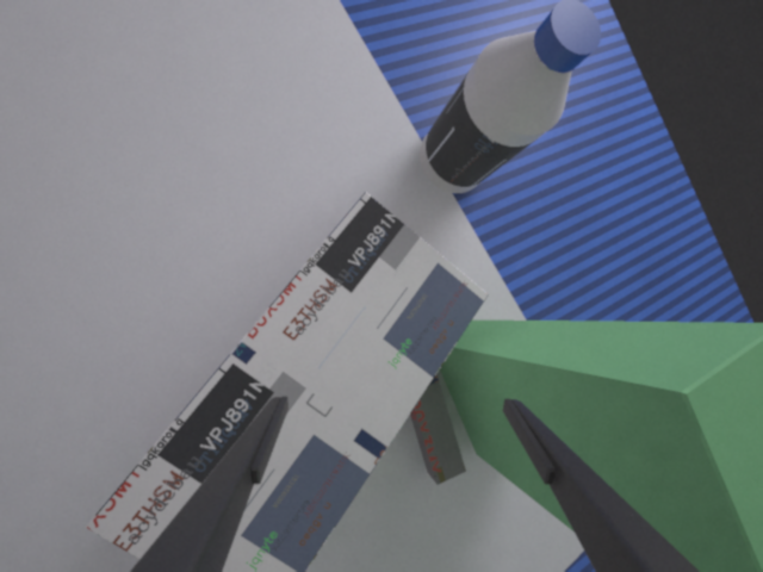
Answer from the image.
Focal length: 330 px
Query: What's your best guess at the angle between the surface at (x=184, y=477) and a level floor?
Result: 0 deg.
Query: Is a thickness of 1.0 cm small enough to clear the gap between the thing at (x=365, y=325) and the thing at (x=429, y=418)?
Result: No.
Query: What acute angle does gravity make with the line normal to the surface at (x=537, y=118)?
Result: 55 deg.
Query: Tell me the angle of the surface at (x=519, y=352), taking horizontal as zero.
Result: 90 deg.
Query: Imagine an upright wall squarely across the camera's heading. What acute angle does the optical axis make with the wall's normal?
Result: 76 deg.
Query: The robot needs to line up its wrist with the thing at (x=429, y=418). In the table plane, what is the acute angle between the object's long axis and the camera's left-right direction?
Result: 73 deg.
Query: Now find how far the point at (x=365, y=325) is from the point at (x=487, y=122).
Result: 14.9 cm.
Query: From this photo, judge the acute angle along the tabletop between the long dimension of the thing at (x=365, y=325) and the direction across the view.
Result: 53 deg.
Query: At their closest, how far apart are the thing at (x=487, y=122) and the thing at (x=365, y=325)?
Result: 8.0 cm.
